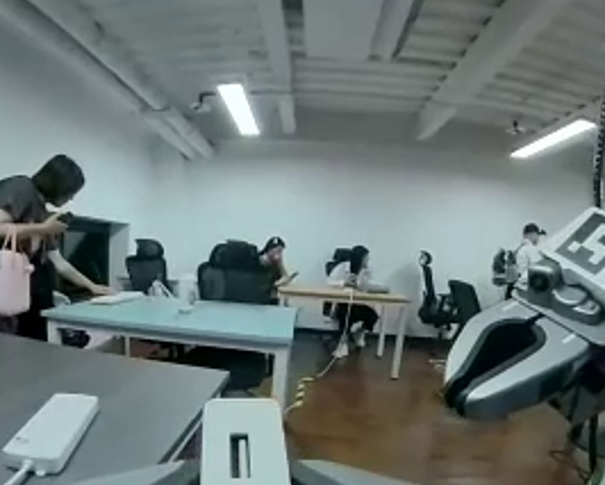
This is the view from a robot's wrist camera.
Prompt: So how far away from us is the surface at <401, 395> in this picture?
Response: 8.3 feet

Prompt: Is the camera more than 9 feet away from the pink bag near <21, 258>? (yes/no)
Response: No

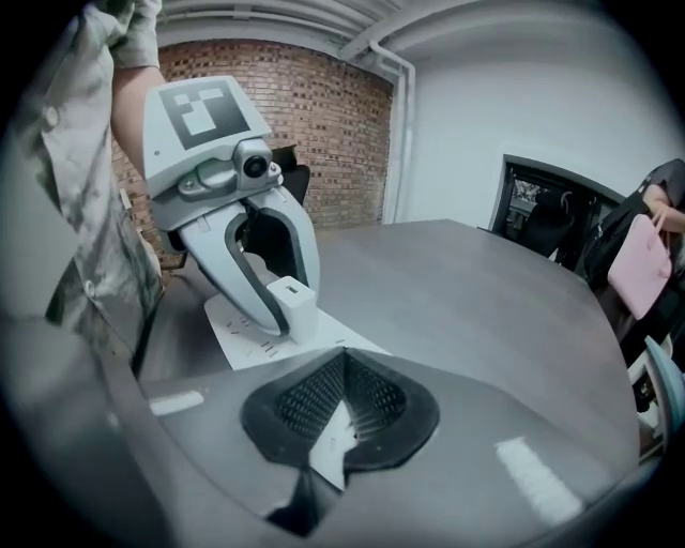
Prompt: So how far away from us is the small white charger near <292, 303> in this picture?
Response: 0.3 feet

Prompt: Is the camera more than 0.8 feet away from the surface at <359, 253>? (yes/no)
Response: Yes

